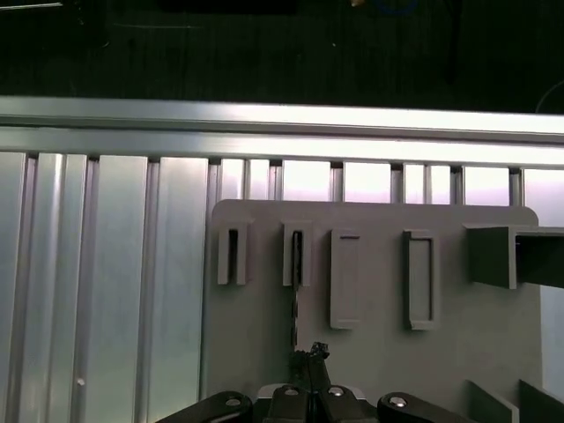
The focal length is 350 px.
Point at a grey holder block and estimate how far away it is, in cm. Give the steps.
Pixel: (508, 256)
Edge pixels: (515, 226), (515, 288)
Span in the image = 288 - 226 = 62 px
Physical span ≈ 3.3 cm
Depth = focal length · physical span / span in the image = 350 · 3.3 / 62 = 18.6 cm
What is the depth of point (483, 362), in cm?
21.5
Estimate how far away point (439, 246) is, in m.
0.208
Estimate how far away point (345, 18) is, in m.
1.081
